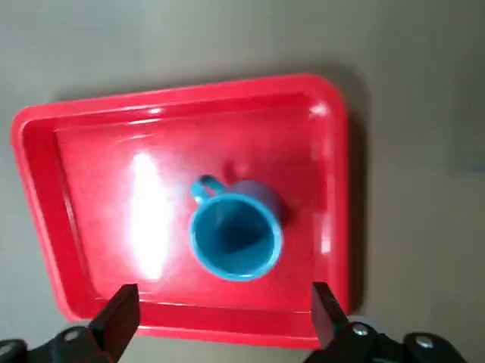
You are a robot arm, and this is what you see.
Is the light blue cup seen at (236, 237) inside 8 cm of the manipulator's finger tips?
No.
